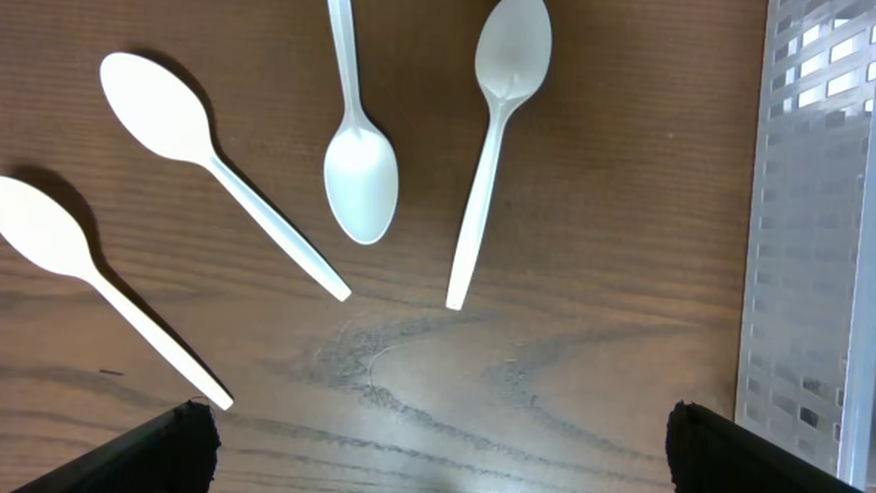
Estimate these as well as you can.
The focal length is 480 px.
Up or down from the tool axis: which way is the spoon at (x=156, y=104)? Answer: up
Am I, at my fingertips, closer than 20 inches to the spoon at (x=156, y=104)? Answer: yes
